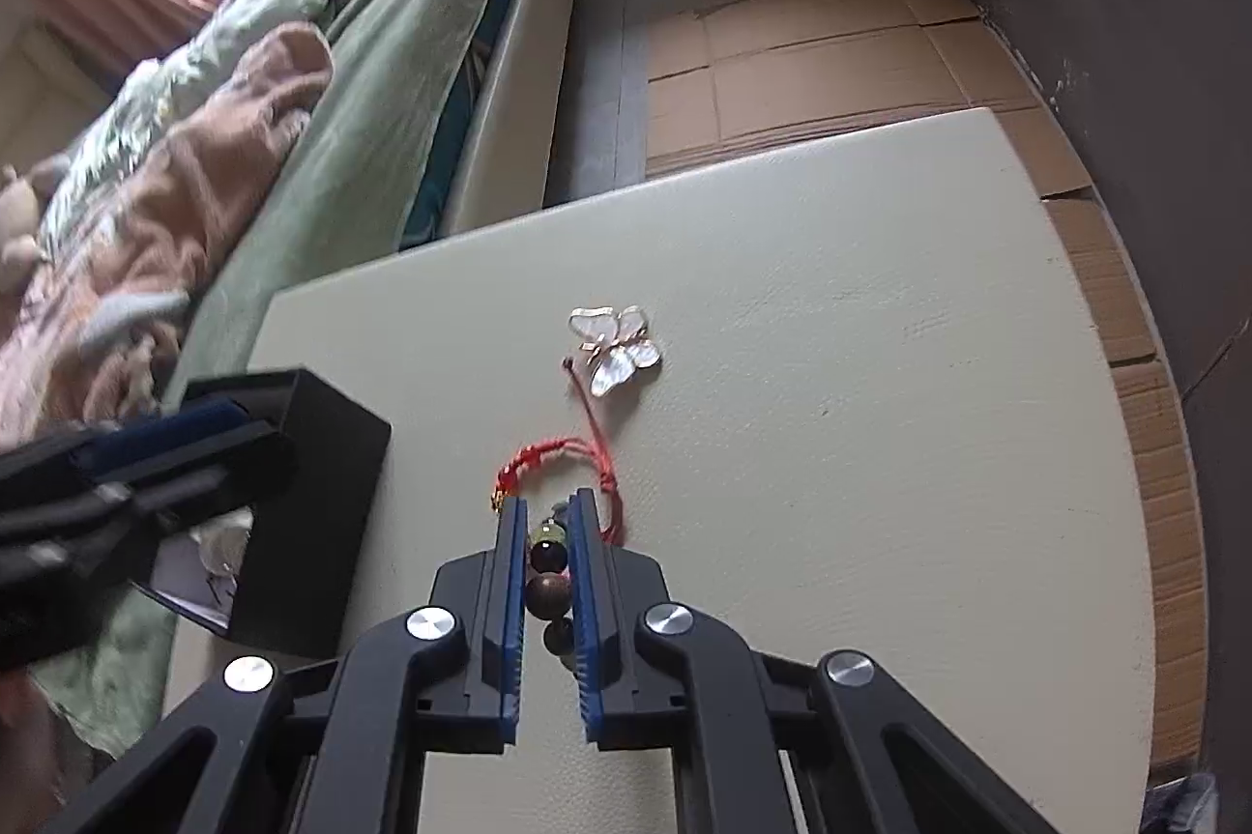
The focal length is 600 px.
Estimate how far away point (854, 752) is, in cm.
4.9
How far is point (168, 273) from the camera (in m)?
0.46
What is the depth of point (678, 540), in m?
0.18
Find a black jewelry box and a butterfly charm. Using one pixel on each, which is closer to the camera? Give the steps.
Black jewelry box: at (287, 602), depth ≈ 20.6 cm
Butterfly charm: at (615, 340), depth ≈ 22.9 cm
Comparison: 20.6 < 22.9
Answer: black jewelry box
